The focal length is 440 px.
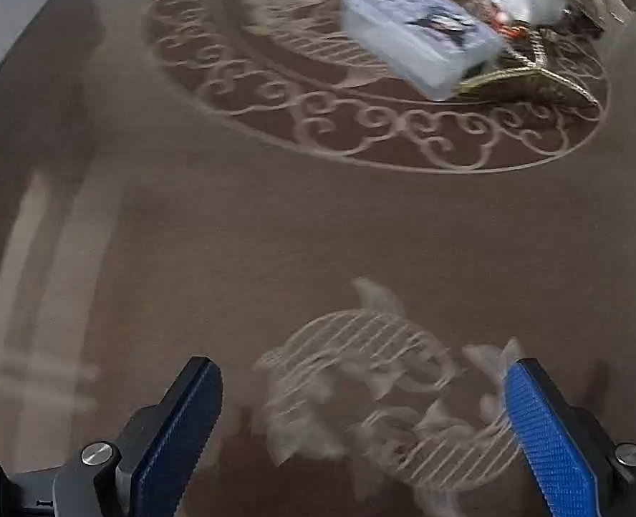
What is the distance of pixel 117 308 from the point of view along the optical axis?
175 mm

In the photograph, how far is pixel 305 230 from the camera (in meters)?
0.196

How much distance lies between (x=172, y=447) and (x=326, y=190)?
0.475ft

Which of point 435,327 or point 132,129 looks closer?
point 435,327

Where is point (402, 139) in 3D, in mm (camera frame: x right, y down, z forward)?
(44, -62, 223)

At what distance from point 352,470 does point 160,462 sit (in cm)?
9.4

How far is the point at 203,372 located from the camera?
11.2 cm

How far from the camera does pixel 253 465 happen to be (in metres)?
0.151

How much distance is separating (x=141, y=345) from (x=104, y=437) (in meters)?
0.041

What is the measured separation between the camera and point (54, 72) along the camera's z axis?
240 millimetres

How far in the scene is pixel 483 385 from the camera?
0.168 m

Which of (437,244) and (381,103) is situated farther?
(381,103)

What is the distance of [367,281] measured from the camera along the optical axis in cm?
18.7

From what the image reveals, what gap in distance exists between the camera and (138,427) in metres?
0.086

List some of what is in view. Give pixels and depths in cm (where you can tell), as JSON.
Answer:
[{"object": "glossy brown table", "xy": [298, 217], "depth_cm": 19.9}, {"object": "gold wire basket", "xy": [542, 77]}, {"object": "pale blue printed box", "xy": [418, 31], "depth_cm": 22.0}]

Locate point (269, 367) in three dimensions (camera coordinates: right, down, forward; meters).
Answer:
(-0.019, 0.043, 0.168)

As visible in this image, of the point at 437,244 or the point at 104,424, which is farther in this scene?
the point at 437,244

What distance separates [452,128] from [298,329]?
0.141m
